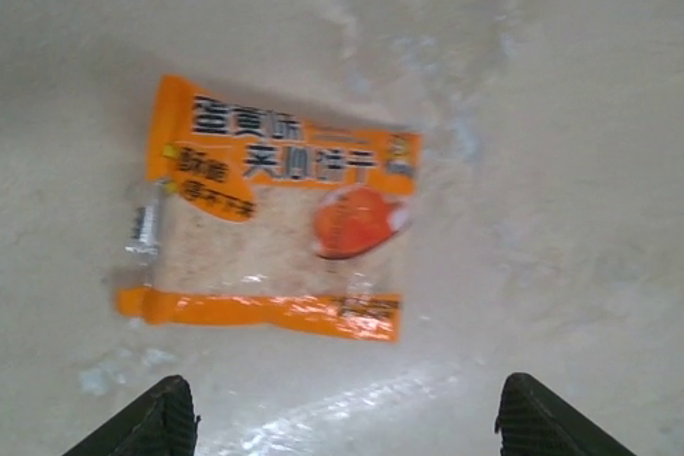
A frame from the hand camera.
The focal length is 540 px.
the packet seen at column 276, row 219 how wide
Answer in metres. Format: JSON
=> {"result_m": 0.089}
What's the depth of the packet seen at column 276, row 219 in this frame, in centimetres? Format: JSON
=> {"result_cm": 17.2}
